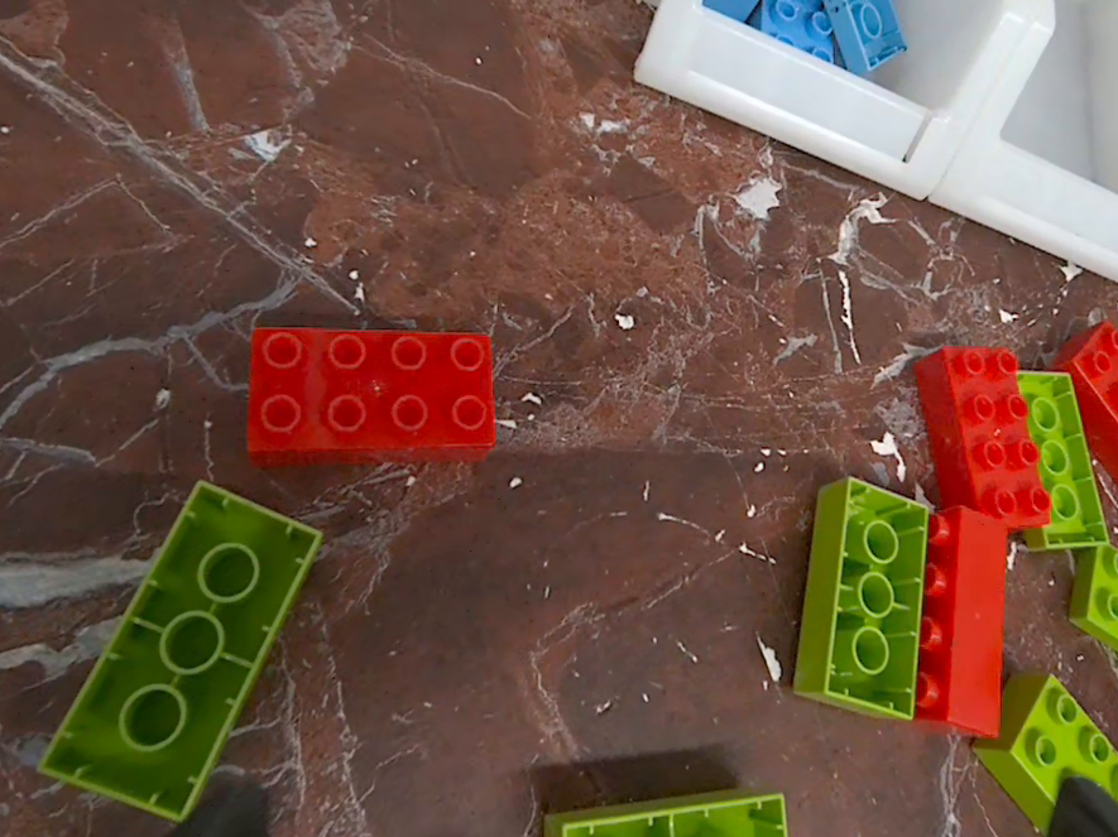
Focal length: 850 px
Relative to the containers at 787,115, is steering to the right a move toward or away from it?
Toward
If an object sitting exactly at the photo's centre swapped places with the legos at 373,389, which way would the legos at 373,389 move, left or right?
Right
